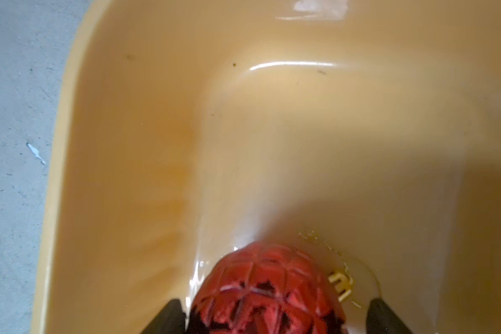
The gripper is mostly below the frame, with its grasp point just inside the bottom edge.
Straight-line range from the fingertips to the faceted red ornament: 1.7 centimeters.
